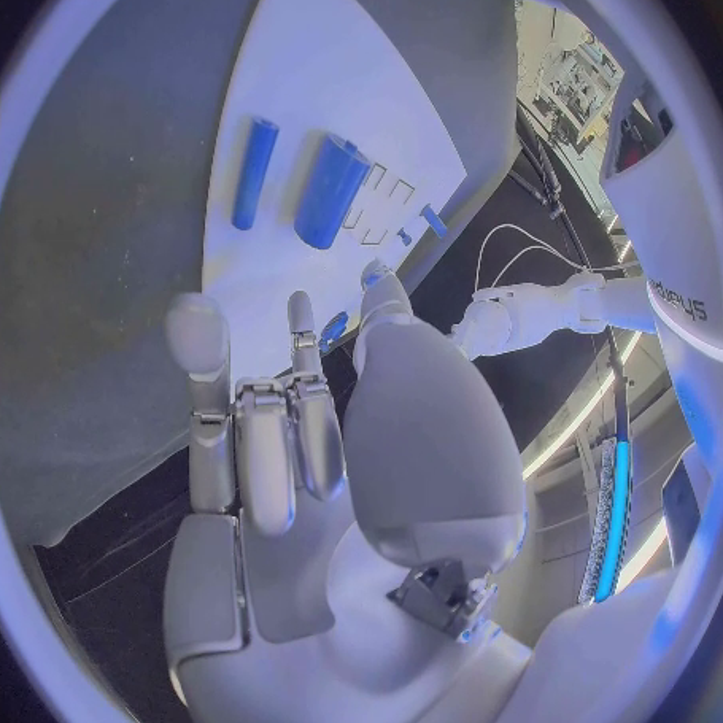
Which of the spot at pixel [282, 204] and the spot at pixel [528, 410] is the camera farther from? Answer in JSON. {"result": "spot at pixel [528, 410]"}
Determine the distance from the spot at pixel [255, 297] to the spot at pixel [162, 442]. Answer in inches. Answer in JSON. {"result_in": 9.9}
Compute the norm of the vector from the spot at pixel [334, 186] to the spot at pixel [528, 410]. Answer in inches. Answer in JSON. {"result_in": 47.7}
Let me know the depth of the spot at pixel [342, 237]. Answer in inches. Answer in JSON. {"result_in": 8.2}
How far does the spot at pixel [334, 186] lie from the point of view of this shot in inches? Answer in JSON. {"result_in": 4.4}
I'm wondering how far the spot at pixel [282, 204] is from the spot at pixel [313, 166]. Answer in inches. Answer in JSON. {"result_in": 1.2}
